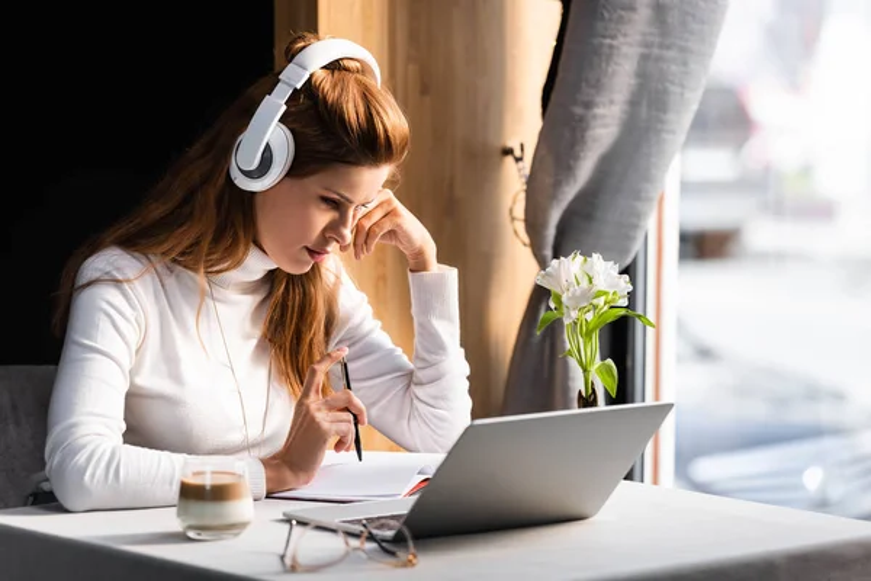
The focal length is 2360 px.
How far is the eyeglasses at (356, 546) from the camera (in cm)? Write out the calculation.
Opposite edges: (280, 555), (417, 555)
Actual size: about 14.9 cm
Size in pixels = 417 - 280 = 137 px
Distance = focal length * actual size / size in pixels = 2360 * 14.9 / 137 = 256.7 cm
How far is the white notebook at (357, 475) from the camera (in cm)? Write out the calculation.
Opposite edges: (272, 495), (443, 456)
Actual size: about 22.4 cm
Size in pixels = sqrt((443 - 272)^2 + (495 - 456)^2) = 175 px
Distance = focal length * actual size / size in pixels = 2360 * 22.4 / 175 = 302.1 cm
